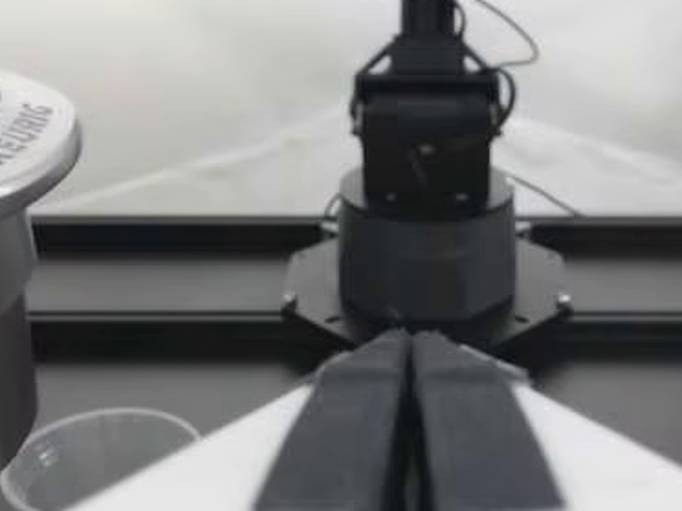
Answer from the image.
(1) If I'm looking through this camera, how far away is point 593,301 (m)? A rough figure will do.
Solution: 0.84 m
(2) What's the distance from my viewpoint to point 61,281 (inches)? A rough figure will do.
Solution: 35 in
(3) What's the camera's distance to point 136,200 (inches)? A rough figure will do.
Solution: 42 in
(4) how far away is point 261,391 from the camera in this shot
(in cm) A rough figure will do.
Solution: 74 cm
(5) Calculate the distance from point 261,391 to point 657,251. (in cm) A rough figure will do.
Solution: 36 cm
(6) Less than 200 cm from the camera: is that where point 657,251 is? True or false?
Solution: true
